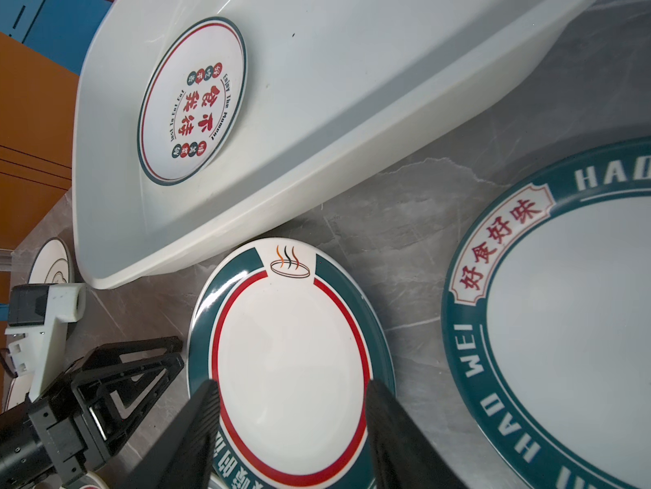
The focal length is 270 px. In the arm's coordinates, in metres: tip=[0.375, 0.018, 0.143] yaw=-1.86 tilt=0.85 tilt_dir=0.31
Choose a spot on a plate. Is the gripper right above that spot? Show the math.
Plate: at (288, 337)
Going straight down, the gripper lands at: (375, 345)
Error right in the picture ≈ -0.081 m
Error up in the picture ≈ -0.002 m
Picture right, in the arm's axes = (cos(yaw), sin(yaw)) = (cos(-1.86), sin(-1.86)) = (-0.285, -0.958)
Picture up, in the arm's axes = (-sin(yaw), cos(yaw)) = (0.958, -0.285)
Move = error right × picture right + error up × picture up = -0.081 × (-0.285, -0.958) + (-0.002) × (0.958, -0.285) = (0.021, 0.078) m
Target = tip + move = (0.375, 0.018) + (0.021, 0.078) = (0.396, 0.096) m
Distance to move = √(0.021² + 0.078²) = 0.081 m
Lined up (within 0.02 m)? 0.081 ≥ 0.02, so no
